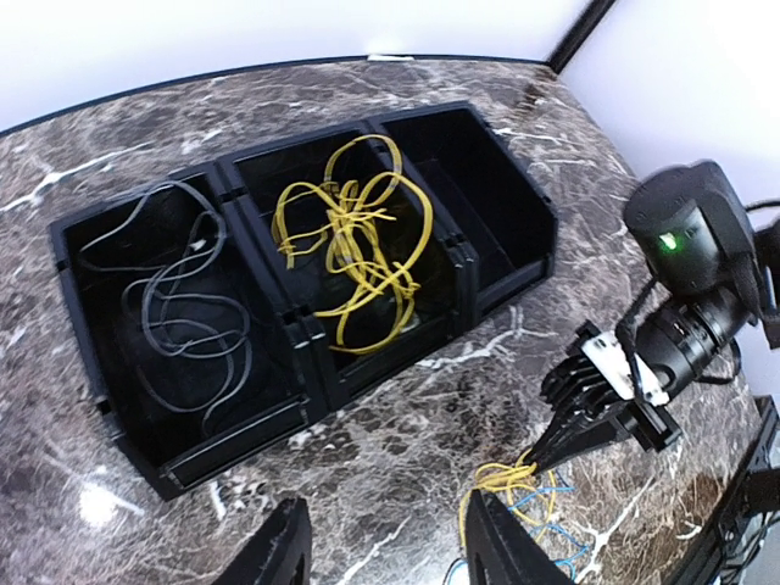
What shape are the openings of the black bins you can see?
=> The openings of the black bins are rectangular.
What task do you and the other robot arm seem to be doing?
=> We seem to be sorting cables or cords into bins by colour.
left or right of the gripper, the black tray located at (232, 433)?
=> left
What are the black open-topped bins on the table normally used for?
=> They are normally used for storing and organizing small items.
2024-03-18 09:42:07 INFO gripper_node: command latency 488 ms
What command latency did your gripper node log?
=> The gripper node logged a command latency of 488 ms.
